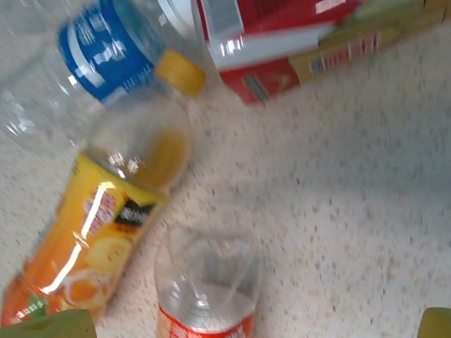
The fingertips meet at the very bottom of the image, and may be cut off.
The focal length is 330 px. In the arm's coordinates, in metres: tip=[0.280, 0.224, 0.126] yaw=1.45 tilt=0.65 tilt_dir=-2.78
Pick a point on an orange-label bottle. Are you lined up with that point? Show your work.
Orange-label bottle: at (83, 251)
Spot straight below the gripper: (317, 279)
Gap right in the image ≈ -0.129 m
Gap up in the image ≈ 0.020 m
Image right, in the arm's axes = (cos(yaw), sin(yaw)) = (cos(1.45), sin(1.45)) = (0.121, 0.993)
Image up, in the arm's axes = (-sin(yaw), cos(yaw)) = (-0.993, 0.121)
Move = gap right × image right + gap up × image up = -0.129 × (0.121, 0.993) + 0.020 × (-0.993, 0.121) = (-0.035, -0.126) m
Goal = tip + move = (0.280, 0.224) + (-0.035, -0.126) = (0.245, 0.098) m
Distance to move = √((-0.035)² + (-0.126)²) = 0.131 m
Lined up (within 0.02 m)? 0.131 ≥ 0.02, so no
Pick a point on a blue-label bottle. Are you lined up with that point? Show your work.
Blue-label bottle: at (99, 42)
Spot straight below the gripper: (317, 279)
Gap right in the image ≈ -0.113 m
Gap up in the image ≈ 0.142 m
Image right, in the arm's axes = (cos(yaw), sin(yaw)) = (cos(1.45), sin(1.45)) = (0.121, 0.993)
Image up, in the arm's axes = (-sin(yaw), cos(yaw)) = (-0.993, 0.121)
Move = gap right × image right + gap up × image up = -0.113 × (0.121, 0.993) + 0.142 × (-0.993, 0.121) = (-0.155, -0.095) m
Goal = tip + move = (0.280, 0.224) + (-0.155, -0.095) = (0.125, 0.129) m
Distance to move = √((-0.155)² + (-0.095)²) = 0.182 m
Lined up (within 0.02 m)? 0.182 ≥ 0.02, so no
